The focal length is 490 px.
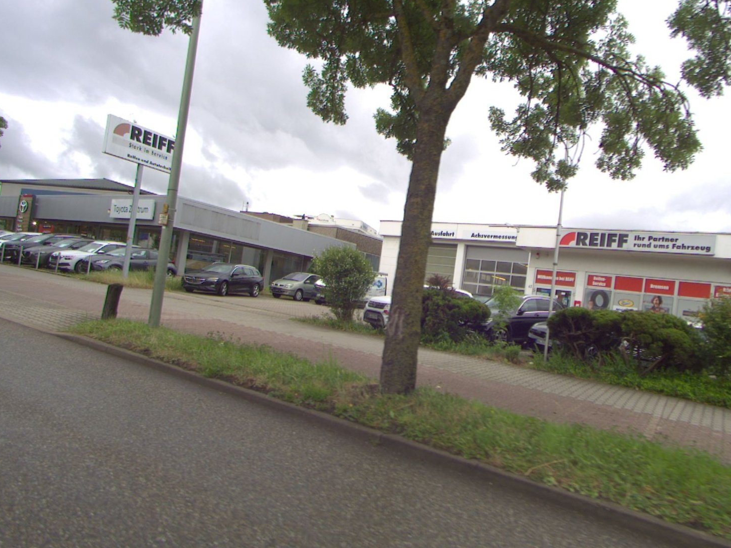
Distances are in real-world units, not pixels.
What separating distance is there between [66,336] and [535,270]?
62.2 ft

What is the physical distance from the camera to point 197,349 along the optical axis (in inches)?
291

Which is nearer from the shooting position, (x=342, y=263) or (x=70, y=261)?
(x=342, y=263)

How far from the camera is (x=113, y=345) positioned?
7754mm

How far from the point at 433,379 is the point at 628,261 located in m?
15.8

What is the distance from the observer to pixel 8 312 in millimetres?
10501

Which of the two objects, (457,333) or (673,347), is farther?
(457,333)

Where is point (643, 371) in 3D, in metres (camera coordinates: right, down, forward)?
(5.82, 1.96, 9.79)

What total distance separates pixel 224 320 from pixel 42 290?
617 centimetres

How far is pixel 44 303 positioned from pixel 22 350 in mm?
5444

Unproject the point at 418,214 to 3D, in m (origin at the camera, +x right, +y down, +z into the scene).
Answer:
(0.60, -0.63, 5.50)

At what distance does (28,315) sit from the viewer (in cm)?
1040

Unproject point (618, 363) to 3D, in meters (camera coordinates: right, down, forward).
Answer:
(5.24, 1.77, 9.73)

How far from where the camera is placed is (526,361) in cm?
1193

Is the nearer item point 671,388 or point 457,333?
point 671,388

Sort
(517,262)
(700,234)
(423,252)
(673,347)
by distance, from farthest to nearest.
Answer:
(517,262)
(700,234)
(673,347)
(423,252)

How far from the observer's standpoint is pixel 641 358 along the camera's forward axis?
9.93 meters

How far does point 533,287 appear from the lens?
73.6ft

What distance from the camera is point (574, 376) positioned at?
33.0 ft

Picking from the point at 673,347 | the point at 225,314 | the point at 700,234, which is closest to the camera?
the point at 673,347

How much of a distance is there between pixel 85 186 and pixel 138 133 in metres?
66.7

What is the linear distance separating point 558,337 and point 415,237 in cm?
764

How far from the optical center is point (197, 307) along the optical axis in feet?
50.9
